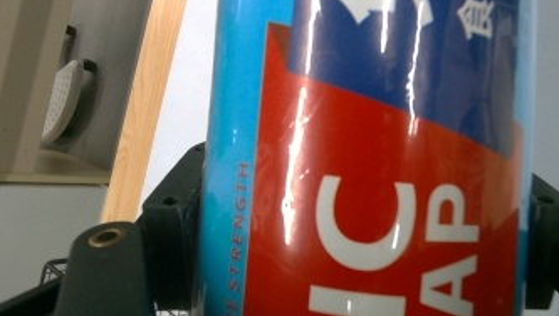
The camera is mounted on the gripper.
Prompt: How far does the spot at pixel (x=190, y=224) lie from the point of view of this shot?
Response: 7.8 centimeters or so.

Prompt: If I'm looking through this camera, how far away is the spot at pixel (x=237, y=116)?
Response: The depth is 6.5 centimeters.

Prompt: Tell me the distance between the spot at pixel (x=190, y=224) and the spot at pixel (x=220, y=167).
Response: It comes to 1.8 centimeters.

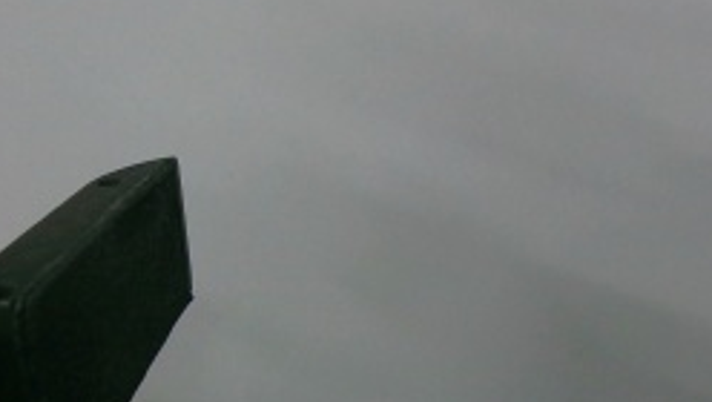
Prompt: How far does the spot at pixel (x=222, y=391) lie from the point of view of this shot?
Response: 12.7 centimeters or so.

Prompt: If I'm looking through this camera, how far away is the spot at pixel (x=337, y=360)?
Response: The depth is 12.8 centimeters.

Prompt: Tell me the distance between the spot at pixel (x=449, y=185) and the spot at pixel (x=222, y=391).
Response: It comes to 6.3 centimeters.

